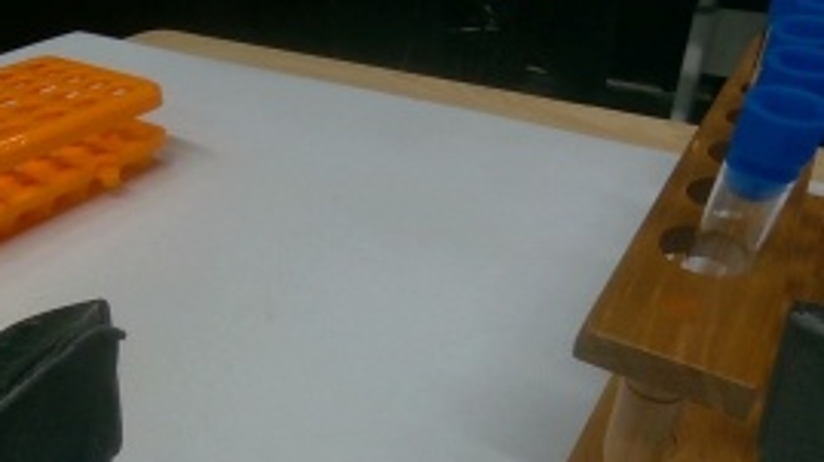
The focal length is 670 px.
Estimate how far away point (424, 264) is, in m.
0.311
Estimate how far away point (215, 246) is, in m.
0.332
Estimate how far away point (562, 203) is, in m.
0.350
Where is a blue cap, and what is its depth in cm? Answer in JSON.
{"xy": [788, 114], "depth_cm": 13.5}
